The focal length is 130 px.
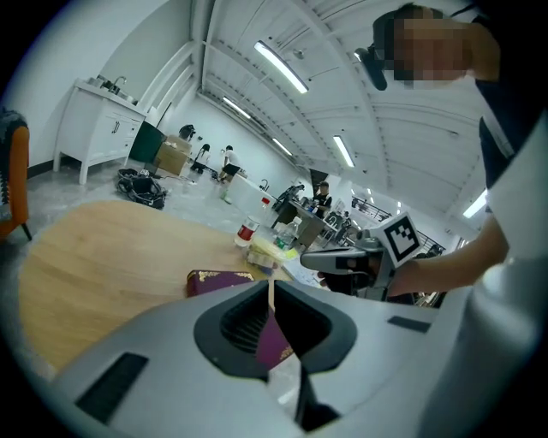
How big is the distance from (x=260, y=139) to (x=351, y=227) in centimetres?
473.6

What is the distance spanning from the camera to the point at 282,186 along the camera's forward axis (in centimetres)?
502.6

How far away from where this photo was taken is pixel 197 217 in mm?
1377

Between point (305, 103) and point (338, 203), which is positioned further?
point (338, 203)

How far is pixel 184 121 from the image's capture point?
10.845 ft

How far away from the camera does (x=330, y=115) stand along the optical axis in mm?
2283

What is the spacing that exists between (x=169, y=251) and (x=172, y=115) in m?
4.65

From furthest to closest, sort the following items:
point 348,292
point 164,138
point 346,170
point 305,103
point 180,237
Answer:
point 346,170 > point 305,103 > point 164,138 > point 180,237 > point 348,292

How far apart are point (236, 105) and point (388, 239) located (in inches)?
203.43

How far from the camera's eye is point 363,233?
0.20m

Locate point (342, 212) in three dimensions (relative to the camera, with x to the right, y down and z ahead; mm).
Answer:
(2536, -202, 4312)

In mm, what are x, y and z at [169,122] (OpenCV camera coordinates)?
(-2979, -2764, 2617)

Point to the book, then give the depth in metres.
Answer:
(219, 280), 0.256 metres

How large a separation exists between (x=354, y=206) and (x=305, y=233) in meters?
3.32

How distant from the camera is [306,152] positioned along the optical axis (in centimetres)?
466.8

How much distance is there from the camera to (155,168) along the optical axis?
1.42 m

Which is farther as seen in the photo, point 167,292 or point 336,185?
point 336,185

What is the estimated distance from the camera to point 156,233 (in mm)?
294
